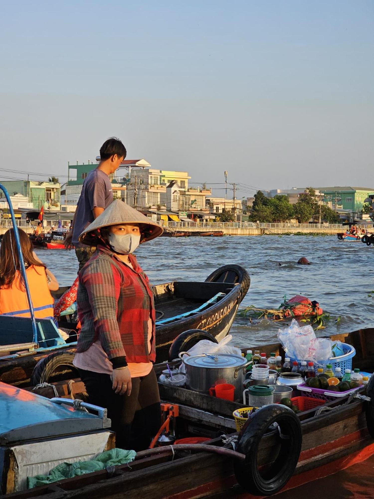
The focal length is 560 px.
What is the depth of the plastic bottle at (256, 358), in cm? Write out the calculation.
Edges: (256, 350), (256, 364)
True span ≈ 13.4 cm
Span in pixels = 364 − 350 = 14 px
Distance = focal length × true span ÷ span in pixels = 560 × 13.4 ÷ 14 = 536.0 cm
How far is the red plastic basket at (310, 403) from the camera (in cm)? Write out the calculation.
Edges: (291, 402), (325, 402)
True span ≈ 27.1 cm
Span in pixels = 325 − 291 = 34 px
Distance = focal length × true span ÷ span in pixels = 560 × 27.1 ÷ 34 = 446.4 cm
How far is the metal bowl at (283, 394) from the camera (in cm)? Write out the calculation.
Edges: (273, 394), (292, 394)
True span ≈ 14.7 cm
Span in pixels = 292 − 273 = 19 px
Distance = focal length × true span ÷ span in pixels = 560 × 14.7 ÷ 19 = 433.3 cm
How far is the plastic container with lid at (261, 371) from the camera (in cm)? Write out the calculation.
Edges: (251, 372), (268, 372)
True span ≈ 13.5 cm
Span in pixels = 268 − 251 = 17 px
Distance = focal length × true span ÷ span in pixels = 560 × 13.5 ÷ 17 = 444.7 cm
